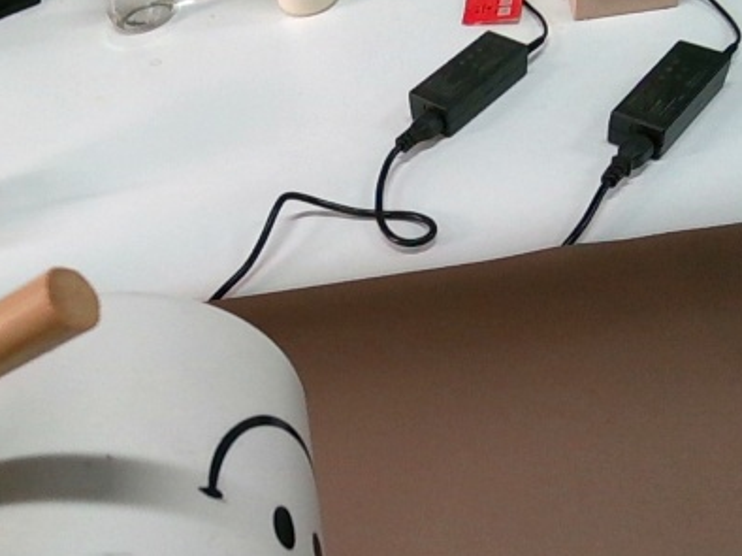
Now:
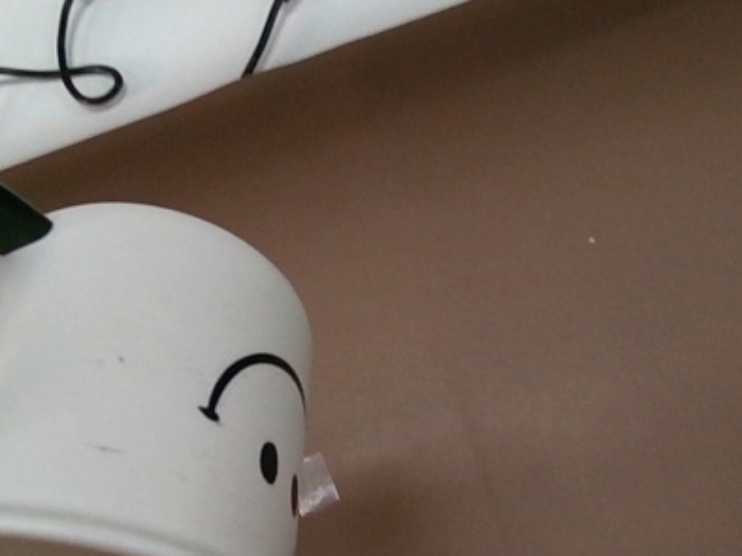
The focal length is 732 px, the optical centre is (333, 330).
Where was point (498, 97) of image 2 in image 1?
out of view
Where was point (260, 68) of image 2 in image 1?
[580, 241]
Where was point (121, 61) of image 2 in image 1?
[435, 213]
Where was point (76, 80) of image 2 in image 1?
[390, 222]
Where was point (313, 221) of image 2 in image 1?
[641, 394]
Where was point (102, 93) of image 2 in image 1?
[415, 237]
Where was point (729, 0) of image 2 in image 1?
out of view
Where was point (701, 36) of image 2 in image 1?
out of view
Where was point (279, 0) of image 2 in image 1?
[606, 185]
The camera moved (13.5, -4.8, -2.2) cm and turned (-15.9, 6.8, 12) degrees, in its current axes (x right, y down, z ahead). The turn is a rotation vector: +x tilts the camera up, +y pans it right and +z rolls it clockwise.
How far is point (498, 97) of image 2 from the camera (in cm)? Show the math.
Match in image 1: out of view, so can't triangulate
Estimated depth ≈ 46.8 cm
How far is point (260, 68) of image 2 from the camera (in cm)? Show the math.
Match in image 1: (580, 241)
Lens distortion: small
Corrected for the turn = (580, 241) rotated by (15.9, -6.8, -12) degrees = (456, -15)
Disparity in x = 456 - 260 = 196 px
Pixels from centre = 456 - 333 = 123 px
Depth = (focal length * move right - pixels from centre * move ahead) / disparity = (732 * 13.5 - 123 * (-2.2)) / 196 = (9882 - (-270.6)) / 196 = 10152.6 / 196 = 51.8 cm
